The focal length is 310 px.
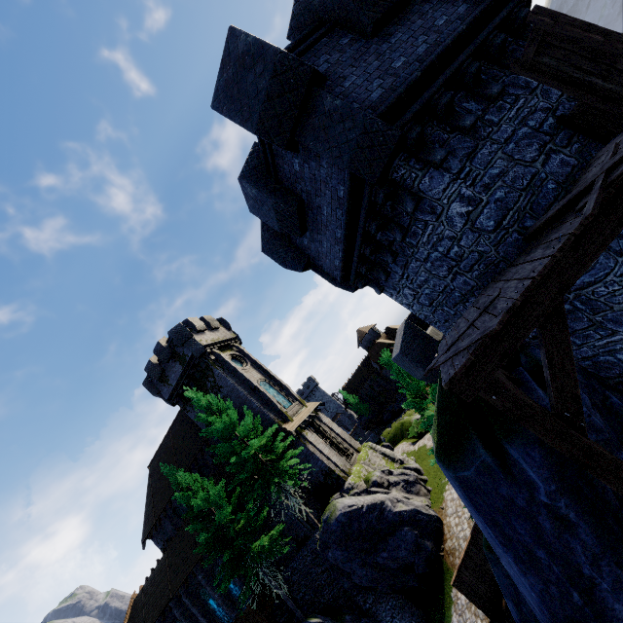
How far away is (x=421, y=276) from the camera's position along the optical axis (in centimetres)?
780

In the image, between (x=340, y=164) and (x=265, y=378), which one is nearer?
(x=340, y=164)

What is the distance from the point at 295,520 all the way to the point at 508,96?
26132mm

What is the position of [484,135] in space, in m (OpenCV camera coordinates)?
(3.15, -3.20, 5.68)

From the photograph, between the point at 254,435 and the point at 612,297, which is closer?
the point at 612,297

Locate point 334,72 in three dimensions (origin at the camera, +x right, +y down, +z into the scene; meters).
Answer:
(0.42, -4.41, 5.75)

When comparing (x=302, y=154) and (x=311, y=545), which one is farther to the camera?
(x=311, y=545)

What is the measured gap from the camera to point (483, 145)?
560 centimetres

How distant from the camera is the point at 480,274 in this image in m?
6.36

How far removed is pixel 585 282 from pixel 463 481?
13.9 feet

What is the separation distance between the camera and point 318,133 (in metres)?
5.62

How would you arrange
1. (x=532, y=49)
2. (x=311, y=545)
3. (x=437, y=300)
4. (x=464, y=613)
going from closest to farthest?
1. (x=532, y=49)
2. (x=437, y=300)
3. (x=464, y=613)
4. (x=311, y=545)

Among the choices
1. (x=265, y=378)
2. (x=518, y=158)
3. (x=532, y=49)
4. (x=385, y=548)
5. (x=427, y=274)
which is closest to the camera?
(x=532, y=49)

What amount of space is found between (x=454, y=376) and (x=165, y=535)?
129 ft

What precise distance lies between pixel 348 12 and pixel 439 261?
5.13 m

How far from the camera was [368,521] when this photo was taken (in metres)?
19.1

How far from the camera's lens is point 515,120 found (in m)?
5.77

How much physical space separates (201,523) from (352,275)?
67.5 feet

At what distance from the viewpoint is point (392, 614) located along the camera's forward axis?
746 inches

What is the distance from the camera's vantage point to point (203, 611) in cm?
2662

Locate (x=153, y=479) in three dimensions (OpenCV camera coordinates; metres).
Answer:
(-17.49, 18.56, 34.44)

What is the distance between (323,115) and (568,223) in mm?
4137

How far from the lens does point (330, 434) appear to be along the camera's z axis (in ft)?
92.1
